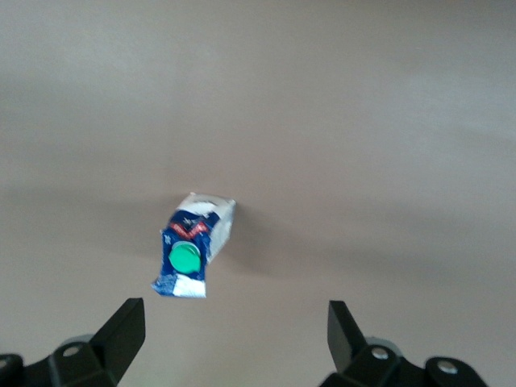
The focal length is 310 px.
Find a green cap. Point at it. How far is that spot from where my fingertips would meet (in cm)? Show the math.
Where the fingertips would meet: at (239, 308), depth ≈ 16.4 cm
Green cap: at (185, 255), depth ≈ 34.4 cm
Ahead = object depth − fingertip depth = 34.4 − 16.4 = 18.0 cm
Right of the fingertips ≈ -7.1 cm
Down from the fingertips ≈ 0.8 cm
Total distance = √(ahead² + right² + down²) = √(18.0² + (-7.1)² + 0.8²) = 19.4 cm
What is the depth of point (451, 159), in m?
0.497
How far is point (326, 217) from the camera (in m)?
0.529
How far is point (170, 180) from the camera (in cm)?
52.3
